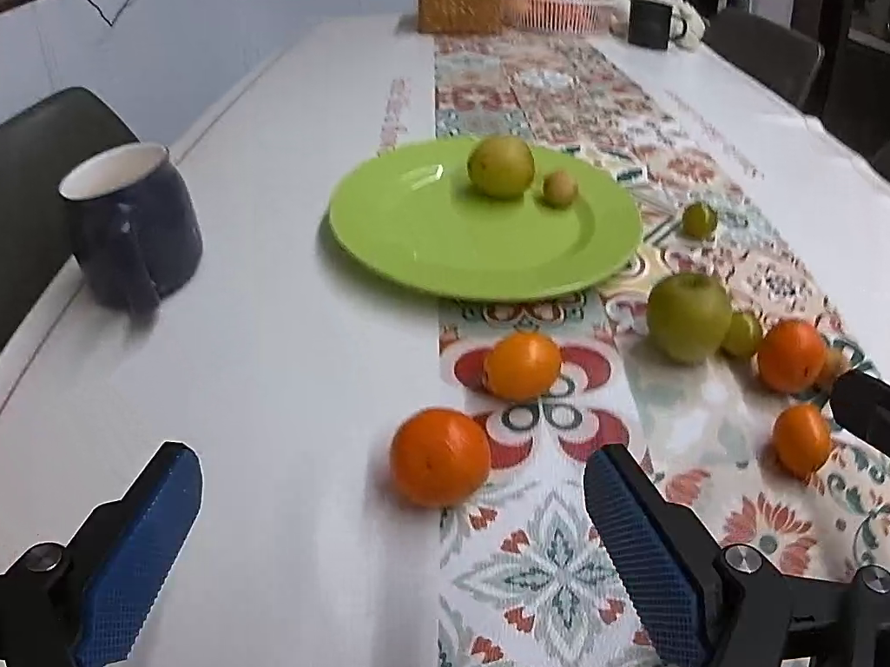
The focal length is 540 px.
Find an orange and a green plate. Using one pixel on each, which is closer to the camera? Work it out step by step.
Orange: pixel (439, 452), depth ≈ 19.6 cm
Green plate: pixel (410, 214), depth ≈ 38.6 cm
Comparison: 19.6 < 38.6
Closer: orange
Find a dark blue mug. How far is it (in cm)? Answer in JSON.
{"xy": [130, 218], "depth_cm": 28.7}
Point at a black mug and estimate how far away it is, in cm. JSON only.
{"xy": [651, 25], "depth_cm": 82.4}
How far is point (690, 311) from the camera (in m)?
0.240
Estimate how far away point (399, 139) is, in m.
0.512
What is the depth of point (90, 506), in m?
0.215
